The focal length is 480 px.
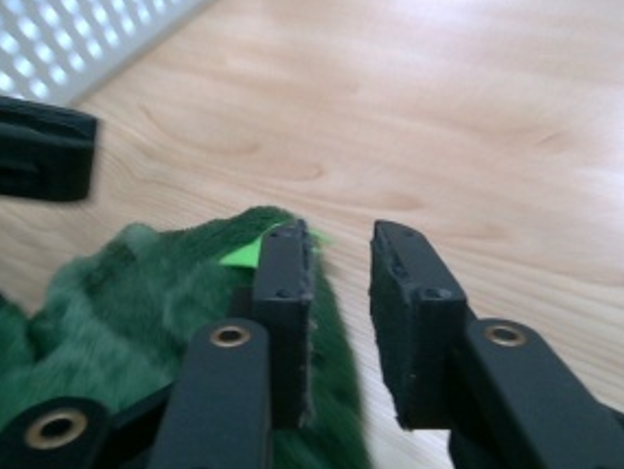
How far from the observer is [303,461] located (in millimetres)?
114

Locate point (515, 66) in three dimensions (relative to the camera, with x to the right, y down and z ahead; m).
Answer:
(0.108, -0.089, 0.255)

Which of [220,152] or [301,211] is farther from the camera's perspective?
[220,152]

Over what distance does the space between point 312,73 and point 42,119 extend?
0.157 meters

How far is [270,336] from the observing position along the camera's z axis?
0.251 feet

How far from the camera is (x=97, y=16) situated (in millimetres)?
296

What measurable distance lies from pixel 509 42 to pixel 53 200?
0.246 meters

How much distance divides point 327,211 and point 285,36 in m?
0.160

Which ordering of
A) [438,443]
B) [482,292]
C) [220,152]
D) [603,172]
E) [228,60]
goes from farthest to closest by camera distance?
[228,60]
[220,152]
[603,172]
[482,292]
[438,443]

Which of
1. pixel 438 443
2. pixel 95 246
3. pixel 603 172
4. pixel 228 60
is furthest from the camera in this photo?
pixel 228 60

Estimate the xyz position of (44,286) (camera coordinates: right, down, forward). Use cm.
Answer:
(-12.4, 2.4, 21.6)

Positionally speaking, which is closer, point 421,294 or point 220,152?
point 421,294

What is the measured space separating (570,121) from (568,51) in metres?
0.057

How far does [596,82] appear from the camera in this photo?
0.778 ft

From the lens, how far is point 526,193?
0.202 metres

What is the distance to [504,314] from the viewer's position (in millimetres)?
170

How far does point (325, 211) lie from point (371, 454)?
4.11 inches

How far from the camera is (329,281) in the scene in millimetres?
191

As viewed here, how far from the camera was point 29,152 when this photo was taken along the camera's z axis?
0.153 m

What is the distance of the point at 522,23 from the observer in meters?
0.278

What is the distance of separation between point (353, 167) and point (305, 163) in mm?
25

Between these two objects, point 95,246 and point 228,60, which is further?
point 228,60

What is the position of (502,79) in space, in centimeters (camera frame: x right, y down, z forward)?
(9.9, -8.1, 25.0)
